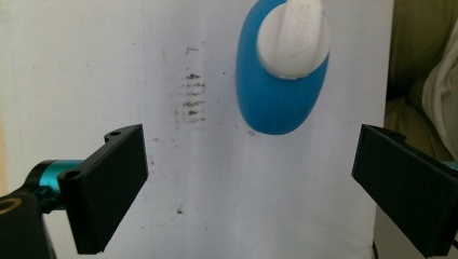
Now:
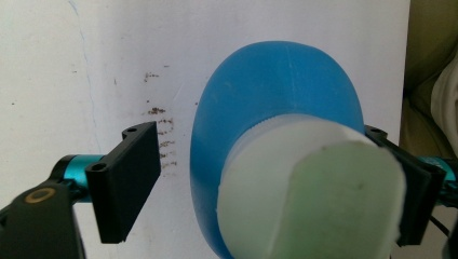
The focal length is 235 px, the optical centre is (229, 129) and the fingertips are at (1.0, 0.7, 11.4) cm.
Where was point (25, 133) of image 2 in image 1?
[92, 88]
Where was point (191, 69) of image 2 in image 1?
[222, 46]
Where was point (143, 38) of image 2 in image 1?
[188, 21]
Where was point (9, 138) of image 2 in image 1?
[79, 92]
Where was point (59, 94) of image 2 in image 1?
[121, 60]
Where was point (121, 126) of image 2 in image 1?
[165, 87]
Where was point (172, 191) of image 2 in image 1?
[199, 142]
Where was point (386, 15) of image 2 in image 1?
[374, 14]
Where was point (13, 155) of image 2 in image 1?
[81, 106]
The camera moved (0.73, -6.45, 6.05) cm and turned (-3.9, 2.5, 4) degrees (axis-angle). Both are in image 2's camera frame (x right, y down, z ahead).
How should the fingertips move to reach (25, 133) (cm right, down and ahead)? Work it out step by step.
In image 1: (92, 88)
Lens distortion: small
Corrected for the turn = (92, 88) rotated by (3.9, -2.5, -4) degrees = (73, 80)
Parallax in y = 80 − 133 = -53 px
Pixels from centre = 80 − 129 = -49 px
Depth = (focal length × move down − pixels from centre × move ahead) ÷ parallax = (235 × (-6.45) − (-49) × 6.05) ÷ (-53) = (-1515.75 − (-296.45)) ÷ (-53) = -1219.3 ÷ (-53) = 23.0 cm
Right of the camera ≈ -20.2 cm
Down from the camera ≈ 0.4 cm
Offset = (right, down, depth) − fingertips = (-20.2, 0.4, 23.0) − (1.0, 0.7, 11.4) = (-21.2, -0.3, 11.6) cm
Would the fingertips close on that exact spot? no
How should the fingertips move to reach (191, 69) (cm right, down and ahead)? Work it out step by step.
In image 1: (222, 46)
Lens distortion: small
Corrected for the turn = (222, 46) rotated by (3.9, -2.5, -4) degrees = (205, 28)
Parallax in y = 28 − 69 = -41 px
Pixels from centre = 28 − 129 = -101 px
Depth = (focal length × move down − pixels from centre × move ahead) ÷ parallax = (235 × (-6.45) − (-101) × 6.05) ÷ (-41) = (-1515.75 − (-611.05)) ÷ (-41) = -904.7 ÷ (-41) = 22.1 cm
Right of the camera = (x − centre x) × depth ÷ focal length = (191 − 229) × 22.1 ÷ 235 = -3.6 cm
Down from the camera = (y − centre y) × depth ÷ focal length = (69 − 129) × 22.1 ÷ 235 = -5.6 cm
Offset = (right, down, depth) − fingertips = (-3.6, -5.6, 22.1) − (1.0, 0.7, 11.4) = (-4.6, -6.3, 10.7) cm
Would the fingertips close on that exact spot? no
